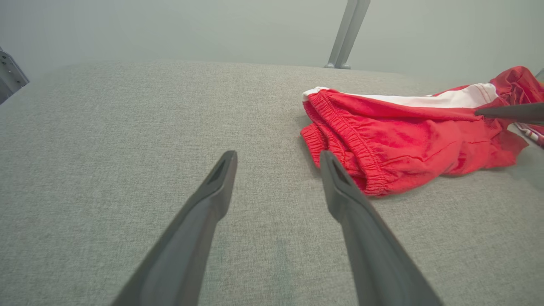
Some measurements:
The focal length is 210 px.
point (467, 15) distance to camera (centimeters) = 65
depth to point (227, 32) (centimeters) = 60
point (180, 239) depth value (centimeters) = 6
